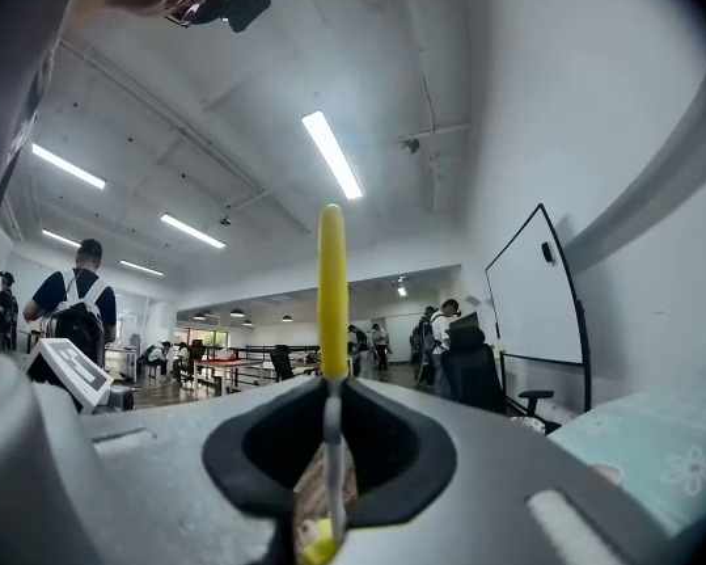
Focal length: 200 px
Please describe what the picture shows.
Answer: The picture shows a gripper holding a slender object with a yellow end in a large white room, with several people, tables, chairs and a framed board in the background.
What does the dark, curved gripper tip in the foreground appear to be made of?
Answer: Rubber or soft plastic.
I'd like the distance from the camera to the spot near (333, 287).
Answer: About 0.10 m.
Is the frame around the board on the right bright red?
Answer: No, the frame is black.
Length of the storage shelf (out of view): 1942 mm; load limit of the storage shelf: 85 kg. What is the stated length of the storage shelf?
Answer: 1942 mm
